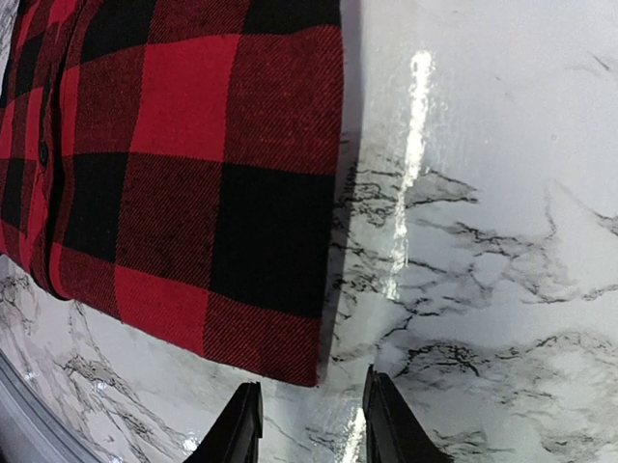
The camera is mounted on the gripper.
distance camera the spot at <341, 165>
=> 0.10 metres
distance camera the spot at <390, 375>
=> 0.10 metres
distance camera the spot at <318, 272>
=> 0.09 metres
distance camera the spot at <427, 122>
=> 0.09 metres
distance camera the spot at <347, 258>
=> 0.10 metres
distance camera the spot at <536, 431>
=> 0.08 metres
